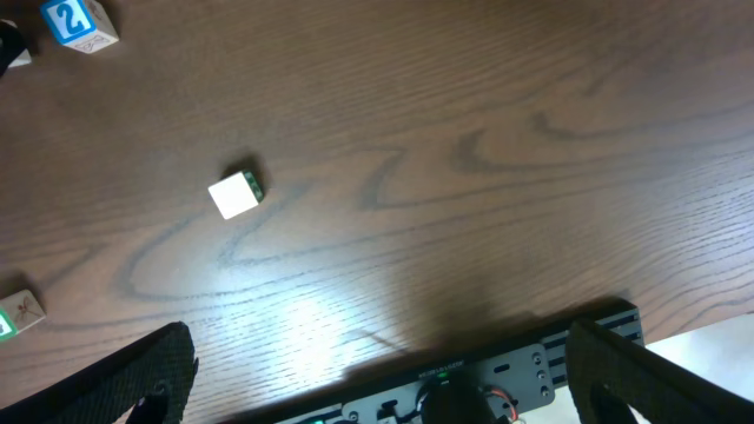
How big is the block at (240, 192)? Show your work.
Physical size: about 3.6 cm
Opposite edges: (217, 204), (258, 183)
Size in pixels = sqrt((258 - 217)^2 + (204 - 183)^2) = 46 px
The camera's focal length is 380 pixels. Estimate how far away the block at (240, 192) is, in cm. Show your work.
Depth = focal length * physical size / size in pixels = 380 * 3.6 / 46 = 29.7 cm
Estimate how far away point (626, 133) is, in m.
0.355
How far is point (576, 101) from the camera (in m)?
0.346
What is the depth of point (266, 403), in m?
0.376
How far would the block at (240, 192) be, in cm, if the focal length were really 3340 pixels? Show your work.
Depth = focal length * physical size / size in pixels = 3340 * 3.6 / 46 = 261.4 cm
